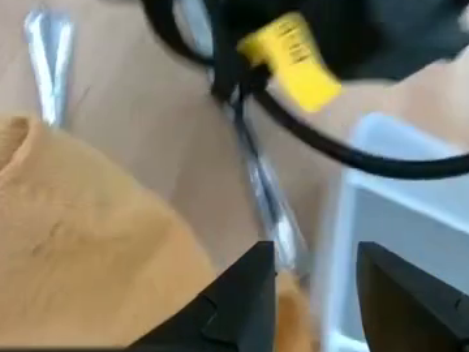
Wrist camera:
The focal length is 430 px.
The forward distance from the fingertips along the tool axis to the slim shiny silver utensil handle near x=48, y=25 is 14.1 cm.
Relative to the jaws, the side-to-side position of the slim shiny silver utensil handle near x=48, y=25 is 13.0 cm left.
